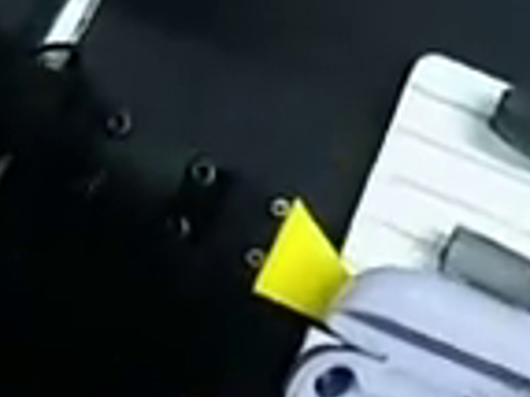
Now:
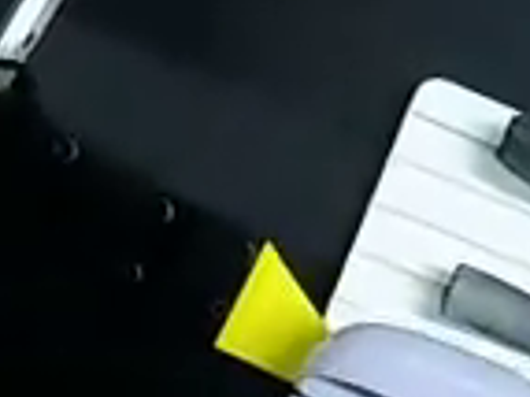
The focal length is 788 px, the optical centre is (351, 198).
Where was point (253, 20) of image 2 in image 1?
[261, 1]
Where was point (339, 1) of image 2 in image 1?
out of view
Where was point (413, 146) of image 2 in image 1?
[412, 117]
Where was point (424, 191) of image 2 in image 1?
[423, 159]
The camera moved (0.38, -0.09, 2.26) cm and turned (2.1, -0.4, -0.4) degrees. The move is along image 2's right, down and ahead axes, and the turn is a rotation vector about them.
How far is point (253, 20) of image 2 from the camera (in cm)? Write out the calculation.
Same point in image 1: (261, 1)
Lens distortion: small
With the camera's turn undone = (261, 1) rotated by (-2.1, 0.4, 0.4) degrees = (269, 31)
Shift in x = 269 - 253 = 16 px
Pixels from centre = 269 - 351 = -82 px
Depth = (focal length * move right - pixels from centre * move ahead) / shift = (788 * 0.38 - (-82) * 2.26) / 16 = (299.44 - (-185.32)) / 16 = 484.76 / 16 = 30.3 cm
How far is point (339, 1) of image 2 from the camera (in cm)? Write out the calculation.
Same point in image 1: out of view, so can't triangulate
Depth by eye ≈ 31.5 cm
